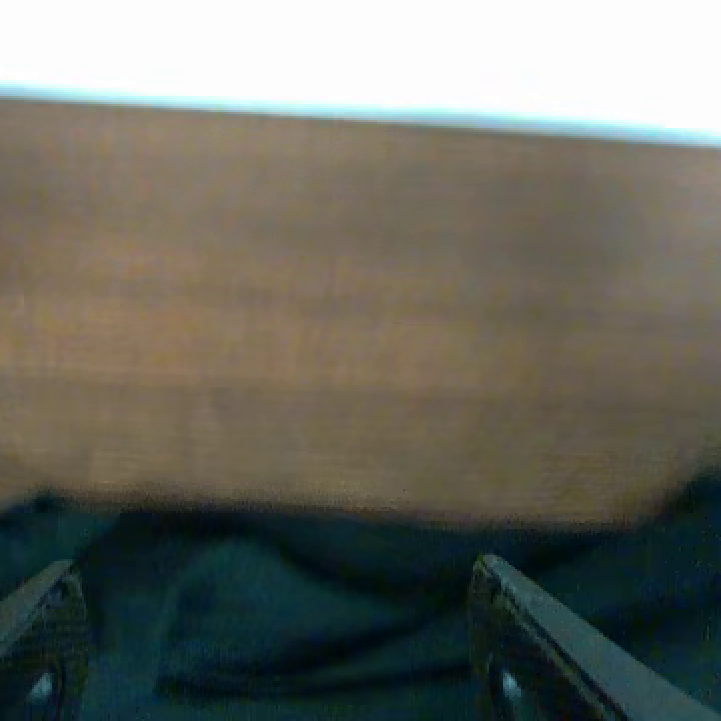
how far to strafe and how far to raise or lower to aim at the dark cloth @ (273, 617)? Left 0.3 cm and down 12.4 cm.
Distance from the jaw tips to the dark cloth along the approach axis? 10.8 cm.
